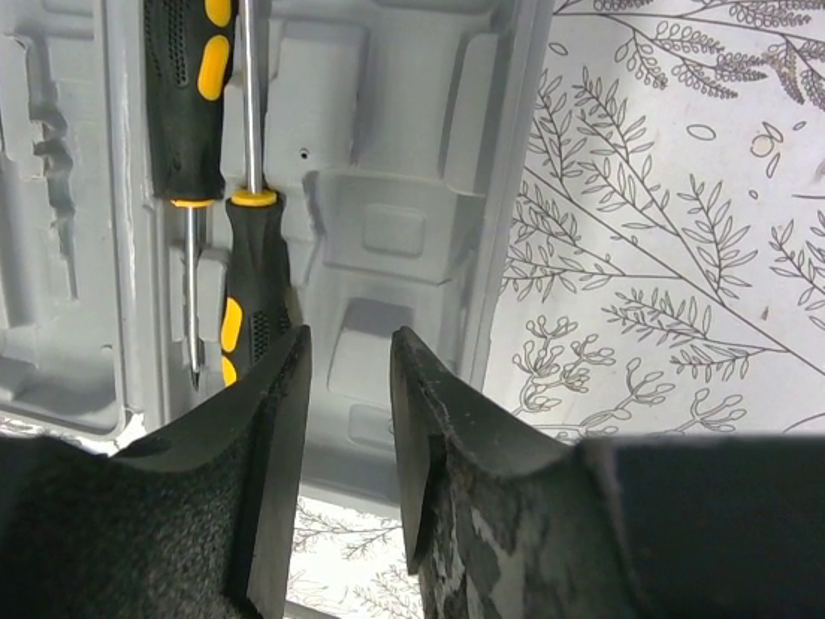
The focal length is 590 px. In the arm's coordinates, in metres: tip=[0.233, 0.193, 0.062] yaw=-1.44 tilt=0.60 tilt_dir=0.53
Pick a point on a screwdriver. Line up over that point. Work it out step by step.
Screwdriver: at (259, 268)
Going straight down, the gripper lands at: (391, 273)
Offset right in the image ≈ -0.040 m
Offset up in the image ≈ 0.004 m
Image right, in the arm's axes = (cos(yaw), sin(yaw)) = (cos(-1.44), sin(-1.44)) = (0.130, -0.991)
Image up, in the arm's axes = (-sin(yaw), cos(yaw)) = (0.991, 0.130)
Move = offset right × image right + offset up × image up = -0.040 × (0.130, -0.991) + 0.004 × (0.991, 0.130) = (-0.001, 0.040) m
Target = tip + move = (0.233, 0.193) + (-0.001, 0.040) = (0.232, 0.233) m
Length of the move = √((-0.001)² + 0.040²) = 0.040 m
Lined up before the move (within 0.02 m)? 0.040 ≥ 0.02, so no
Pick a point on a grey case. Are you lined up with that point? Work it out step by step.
Grey case: at (26, 251)
Going straight down, the gripper lands at: (391, 273)
Offset right in the image ≈ -0.146 m
Offset up in the image ≈ -0.003 m
Image right, in the arm's axes = (cos(yaw), sin(yaw)) = (cos(-1.44), sin(-1.44)) = (0.130, -0.991)
Image up, in the arm's axes = (-sin(yaw), cos(yaw)) = (0.991, 0.130)
Move = offset right × image right + offset up × image up = -0.146 × (0.130, -0.991) + (-0.003) × (0.991, 0.130) = (-0.022, 0.144) m
Target = tip + move = (0.233, 0.193) + (-0.022, 0.144) = (0.211, 0.337) m
Length of the move = √((-0.022)² + 0.144²) = 0.146 m
Lined up (within 0.02 m)? 0.146 ≥ 0.02, so no
